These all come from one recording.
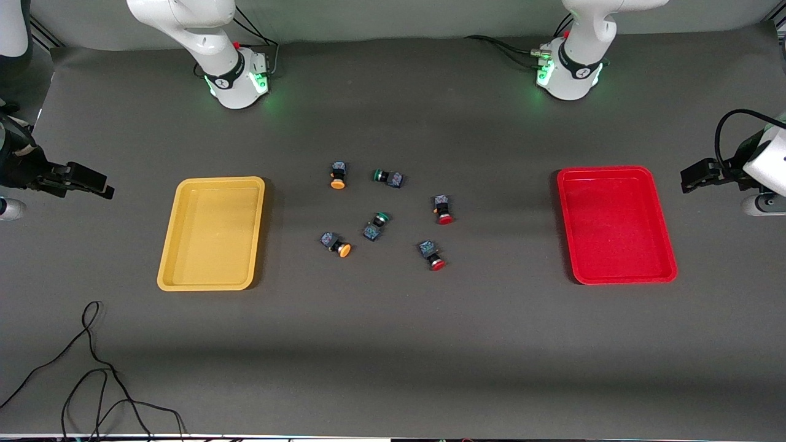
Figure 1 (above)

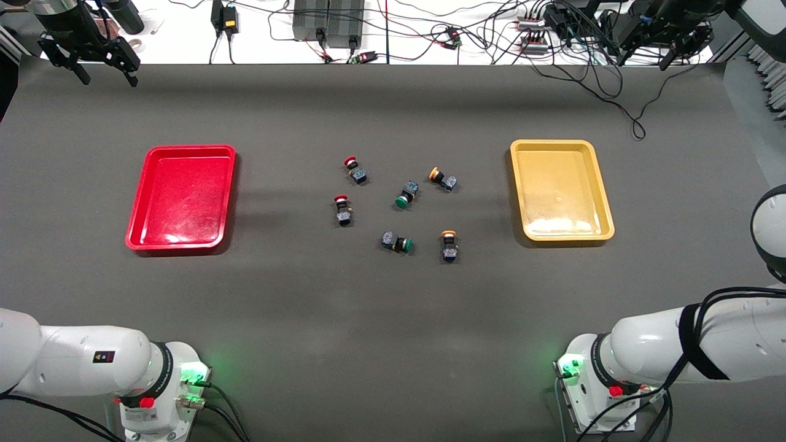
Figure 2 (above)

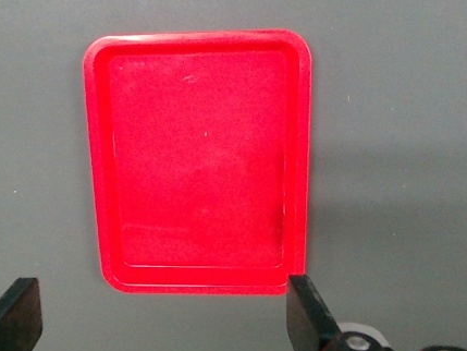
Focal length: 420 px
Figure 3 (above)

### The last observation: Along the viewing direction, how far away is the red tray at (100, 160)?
53.0 cm

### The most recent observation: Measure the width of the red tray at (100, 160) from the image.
26.9 cm

